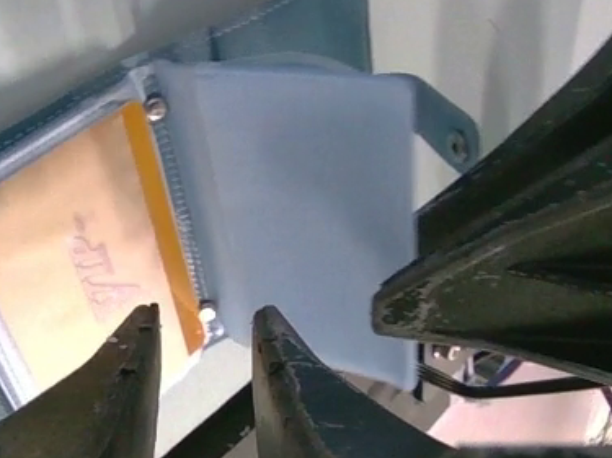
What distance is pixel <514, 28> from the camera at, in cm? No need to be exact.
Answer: 34 cm or so.
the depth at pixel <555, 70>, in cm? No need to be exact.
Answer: That's 39 cm.
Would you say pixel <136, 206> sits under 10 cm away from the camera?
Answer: No.
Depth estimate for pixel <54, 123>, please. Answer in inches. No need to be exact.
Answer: Around 6 in.
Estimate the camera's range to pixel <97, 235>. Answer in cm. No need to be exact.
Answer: It's about 18 cm away.
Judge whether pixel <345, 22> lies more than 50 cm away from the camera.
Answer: No.
